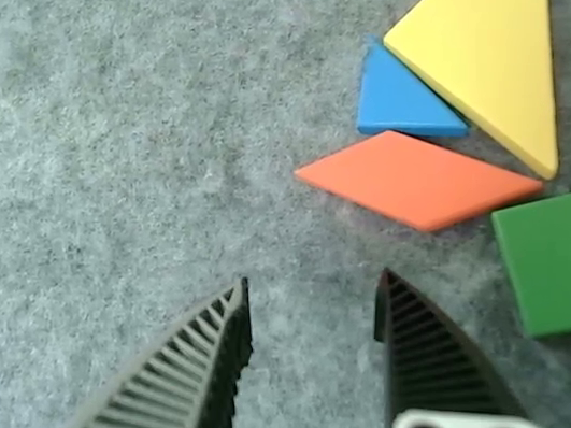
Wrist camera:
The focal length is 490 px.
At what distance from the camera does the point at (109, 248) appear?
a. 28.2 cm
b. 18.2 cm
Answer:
b.
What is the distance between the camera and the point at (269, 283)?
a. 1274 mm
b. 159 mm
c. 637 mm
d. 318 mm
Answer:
b.
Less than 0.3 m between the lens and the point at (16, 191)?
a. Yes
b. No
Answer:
a.
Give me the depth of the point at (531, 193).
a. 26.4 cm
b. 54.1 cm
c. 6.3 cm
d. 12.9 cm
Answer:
d.
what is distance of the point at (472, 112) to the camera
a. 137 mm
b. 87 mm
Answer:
a.
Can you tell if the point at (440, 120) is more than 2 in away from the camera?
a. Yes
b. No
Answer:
a.
